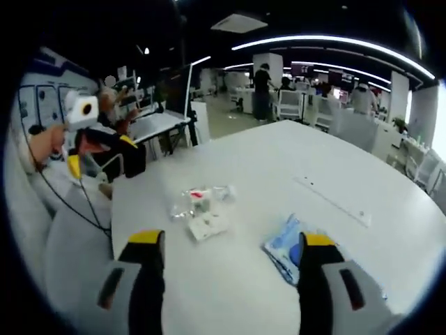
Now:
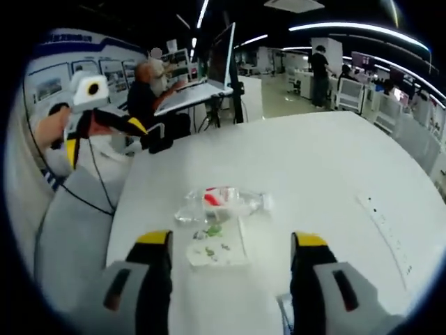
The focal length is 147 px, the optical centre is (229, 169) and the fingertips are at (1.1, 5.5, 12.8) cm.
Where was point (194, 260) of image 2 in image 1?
[195, 230]
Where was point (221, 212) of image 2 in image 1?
[205, 201]
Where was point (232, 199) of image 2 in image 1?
[210, 192]
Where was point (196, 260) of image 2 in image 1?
[197, 229]
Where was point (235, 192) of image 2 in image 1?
[210, 188]
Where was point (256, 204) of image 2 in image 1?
[225, 193]
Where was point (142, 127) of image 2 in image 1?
[133, 144]
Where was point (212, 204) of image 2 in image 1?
[197, 197]
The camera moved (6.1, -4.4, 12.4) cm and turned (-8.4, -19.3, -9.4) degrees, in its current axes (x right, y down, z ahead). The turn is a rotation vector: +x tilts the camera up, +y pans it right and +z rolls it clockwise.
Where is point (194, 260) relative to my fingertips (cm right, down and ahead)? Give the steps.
Match in image 1: (195, 230)
Lens distortion: too large to triangulate
Depth ≈ 16.2 cm
Right of the camera ≈ -4.7 cm
Down from the camera ≈ 12.0 cm
From the fingertips = (right, down, depth) − fingertips = (-4.7, 12.0, 16.2) − (1.1, 5.5, 12.8) = (-5.8, 6.5, 3.4) cm
Between the fingers? no
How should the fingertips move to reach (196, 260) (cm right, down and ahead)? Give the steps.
Match in image 1: (197, 229)
Lens distortion: too large to triangulate
Depth ≈ 16.2 cm
Right of the camera ≈ -4.3 cm
Down from the camera ≈ 12.0 cm
From the fingertips = (right, down, depth) − fingertips = (-4.3, 12.0, 16.2) − (1.1, 5.5, 12.8) = (-5.4, 6.5, 3.4) cm
Between the fingers? no
